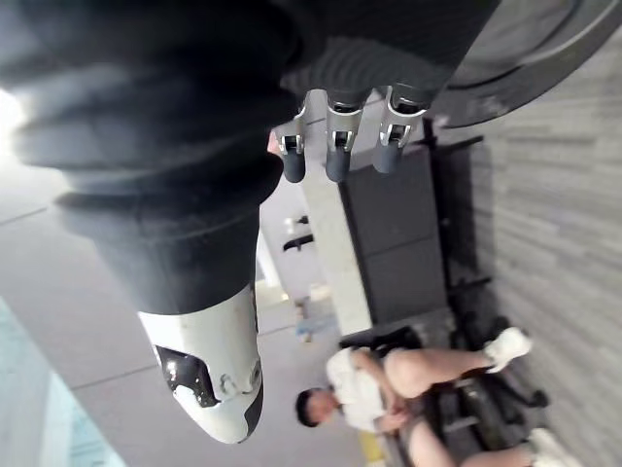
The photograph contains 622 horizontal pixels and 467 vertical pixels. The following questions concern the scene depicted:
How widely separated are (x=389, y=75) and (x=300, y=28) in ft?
0.080

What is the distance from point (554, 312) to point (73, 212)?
4.370ft

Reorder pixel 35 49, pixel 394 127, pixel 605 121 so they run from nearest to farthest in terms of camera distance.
pixel 35 49, pixel 394 127, pixel 605 121

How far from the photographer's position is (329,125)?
126mm

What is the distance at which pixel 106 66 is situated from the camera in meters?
0.036

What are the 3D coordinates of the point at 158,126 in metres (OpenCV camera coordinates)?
(-0.021, -0.017, 0.042)

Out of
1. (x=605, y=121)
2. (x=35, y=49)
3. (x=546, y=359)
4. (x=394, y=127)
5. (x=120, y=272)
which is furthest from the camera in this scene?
(x=546, y=359)

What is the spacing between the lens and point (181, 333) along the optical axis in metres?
0.063

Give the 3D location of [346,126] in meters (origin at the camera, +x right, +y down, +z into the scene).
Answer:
(0.018, -0.048, 0.121)

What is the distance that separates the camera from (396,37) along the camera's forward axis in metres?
0.051

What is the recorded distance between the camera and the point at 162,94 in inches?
1.62

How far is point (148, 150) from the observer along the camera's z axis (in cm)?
4.2

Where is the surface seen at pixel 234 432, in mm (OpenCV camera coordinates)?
(-16, 45, 70)

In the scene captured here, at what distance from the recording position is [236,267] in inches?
2.34

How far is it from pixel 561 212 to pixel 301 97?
1103 millimetres

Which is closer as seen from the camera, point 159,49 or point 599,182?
point 159,49

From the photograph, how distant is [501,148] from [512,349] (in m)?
0.869

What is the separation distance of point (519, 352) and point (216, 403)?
157.9 cm

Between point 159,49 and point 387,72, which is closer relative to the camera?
point 159,49

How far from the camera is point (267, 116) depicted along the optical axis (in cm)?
4.8

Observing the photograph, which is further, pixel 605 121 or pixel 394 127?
pixel 605 121

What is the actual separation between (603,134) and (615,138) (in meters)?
0.034

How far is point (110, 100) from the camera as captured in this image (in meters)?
0.038
